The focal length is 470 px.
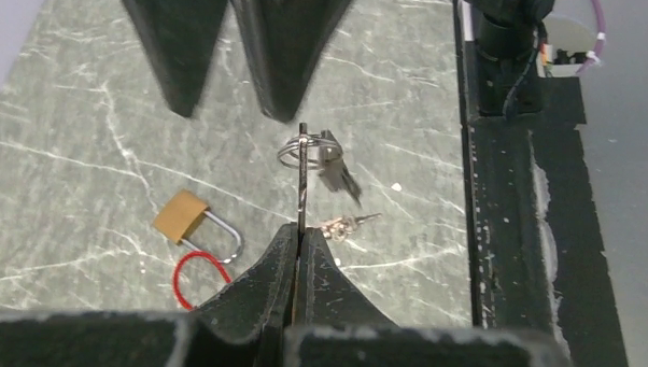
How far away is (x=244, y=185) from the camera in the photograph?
0.563 m

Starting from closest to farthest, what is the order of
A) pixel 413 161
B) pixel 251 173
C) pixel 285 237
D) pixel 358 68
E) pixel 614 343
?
pixel 285 237 → pixel 614 343 → pixel 413 161 → pixel 251 173 → pixel 358 68

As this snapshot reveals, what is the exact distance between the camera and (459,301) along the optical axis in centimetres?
45.2

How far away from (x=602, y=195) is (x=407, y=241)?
202 millimetres

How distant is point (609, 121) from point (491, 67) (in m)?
0.142

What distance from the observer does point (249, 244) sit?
52.5 cm

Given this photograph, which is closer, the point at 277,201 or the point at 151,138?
the point at 277,201

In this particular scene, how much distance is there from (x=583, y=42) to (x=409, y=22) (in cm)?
21.7

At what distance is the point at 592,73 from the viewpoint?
533mm

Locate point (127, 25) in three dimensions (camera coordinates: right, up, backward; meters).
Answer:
(-0.319, 0.256, -0.749)

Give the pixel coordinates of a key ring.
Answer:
(307,150)

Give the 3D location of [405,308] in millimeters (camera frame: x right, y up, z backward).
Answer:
(80, -123, -459)

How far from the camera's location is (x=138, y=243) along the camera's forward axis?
21.82 inches

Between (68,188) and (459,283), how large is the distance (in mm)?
508

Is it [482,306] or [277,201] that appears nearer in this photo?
[482,306]

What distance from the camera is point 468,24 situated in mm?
601

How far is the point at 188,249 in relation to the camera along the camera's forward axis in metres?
0.537

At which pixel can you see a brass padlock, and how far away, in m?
(182,217), 0.540 m

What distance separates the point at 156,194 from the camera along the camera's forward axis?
582 mm
